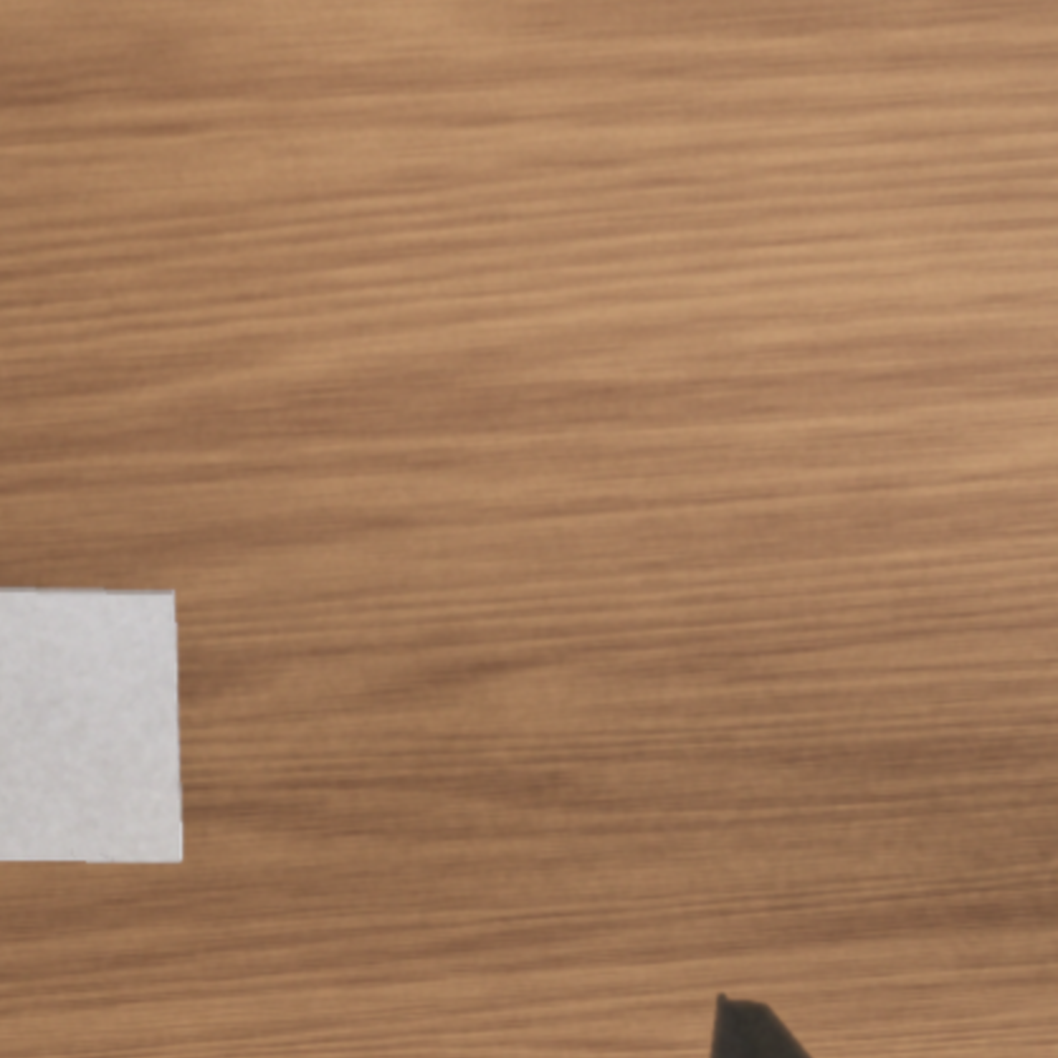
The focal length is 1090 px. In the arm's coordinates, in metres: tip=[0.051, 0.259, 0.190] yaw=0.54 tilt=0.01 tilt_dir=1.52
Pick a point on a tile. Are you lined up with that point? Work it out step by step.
Tile: at (21, 722)
Going straight down, the gripper lands at: (308, 574)
Offset right in the picture ≈ -0.055 m
Offset up in the picture ≈ -0.029 m
Picture right, in the arm's axes = (cos(yaw), sin(yaw)) = (cos(0.54), sin(0.54)) = (0.858, 0.514)
Picture up, in the arm's axes = (-sin(yaw), cos(yaw)) = (-0.514, 0.858)
Move = offset right · picture right + offset up · picture up = -0.055 · (0.858, 0.514) + (-0.029) · (-0.514, 0.858) = (-0.032, -0.053) m
Target = tip + move = (0.051, 0.259) + (-0.032, -0.053) = (0.019, 0.206) m
Length of the move = √((-0.032)² + (-0.053)²) = 0.062 m
Lined up (within 0.02 m)? 0.062 ≥ 0.02, so no
